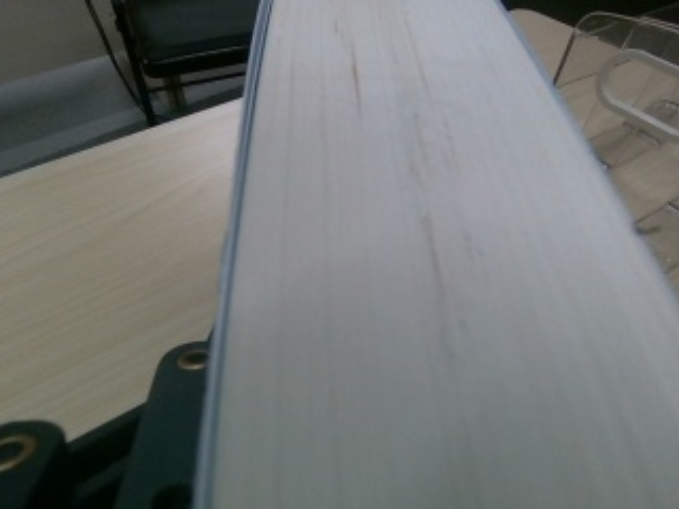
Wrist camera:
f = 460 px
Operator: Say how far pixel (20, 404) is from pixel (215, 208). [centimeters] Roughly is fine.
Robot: 19
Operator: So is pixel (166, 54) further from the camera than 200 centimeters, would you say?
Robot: no
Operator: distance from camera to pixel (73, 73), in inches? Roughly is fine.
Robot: 67
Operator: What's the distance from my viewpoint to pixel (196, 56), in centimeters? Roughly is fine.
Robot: 112
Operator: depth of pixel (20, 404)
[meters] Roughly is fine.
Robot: 0.27
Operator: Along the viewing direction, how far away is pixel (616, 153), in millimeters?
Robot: 450
